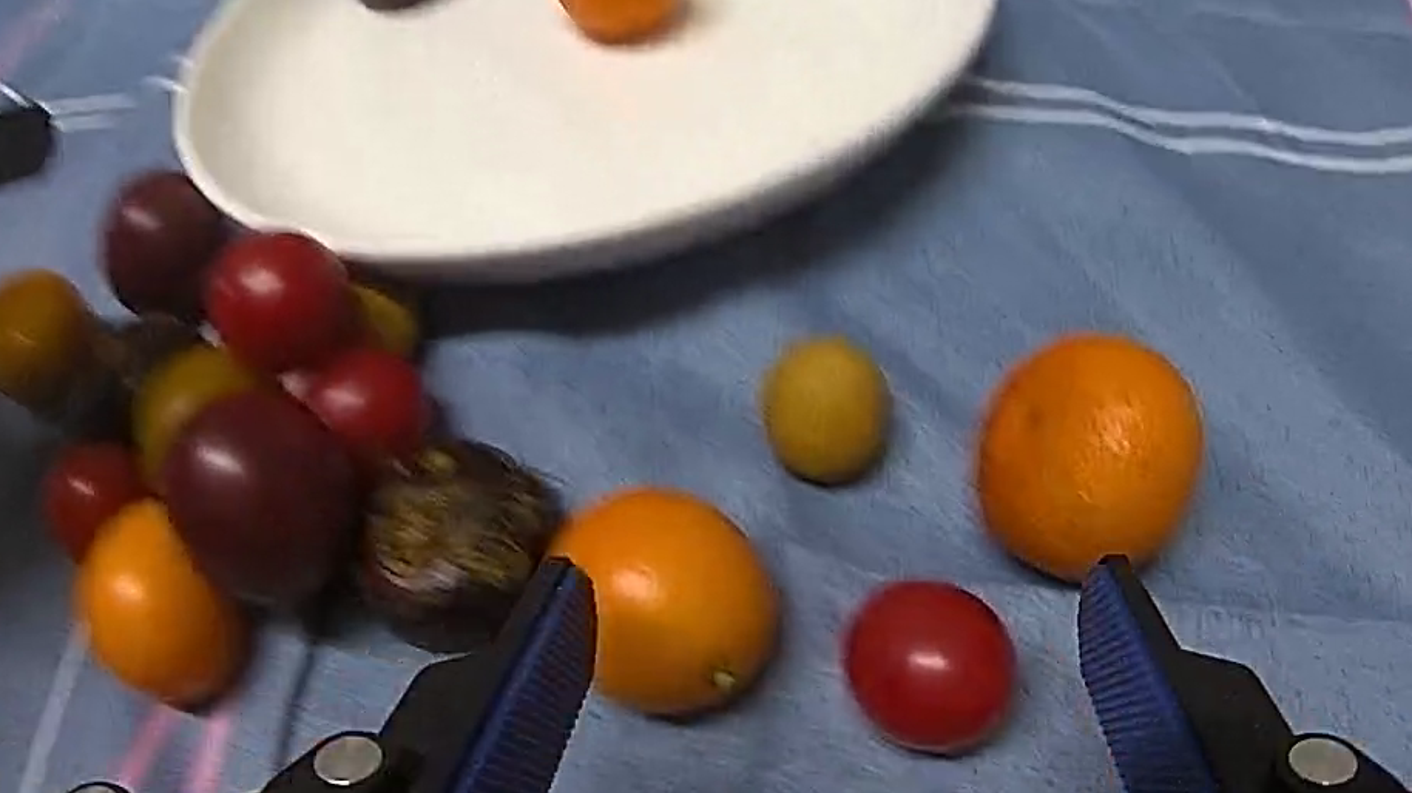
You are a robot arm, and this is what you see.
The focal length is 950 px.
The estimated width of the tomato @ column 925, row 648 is 2.7 cm.
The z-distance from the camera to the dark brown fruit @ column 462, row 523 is 16.1 cm.
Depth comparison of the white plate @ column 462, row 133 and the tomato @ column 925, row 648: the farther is the white plate.
